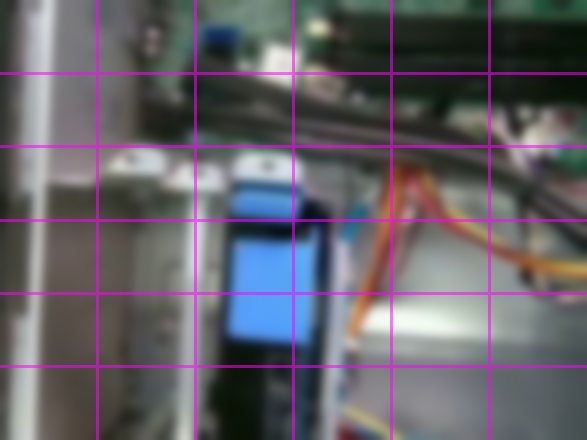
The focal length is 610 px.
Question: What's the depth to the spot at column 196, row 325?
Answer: 16.1 centimeters.

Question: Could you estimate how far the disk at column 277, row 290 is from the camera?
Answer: 15.7 centimeters.

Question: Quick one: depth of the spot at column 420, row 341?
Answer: 31.3 centimeters.

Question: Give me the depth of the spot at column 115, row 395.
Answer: 28.4 centimeters.

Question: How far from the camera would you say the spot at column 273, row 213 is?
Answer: 15.3 centimeters.

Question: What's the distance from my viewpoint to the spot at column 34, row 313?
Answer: 15.0 centimeters.

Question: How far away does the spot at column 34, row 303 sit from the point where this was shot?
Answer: 15.0 centimeters.

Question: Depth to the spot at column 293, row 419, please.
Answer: 16.5 centimeters.

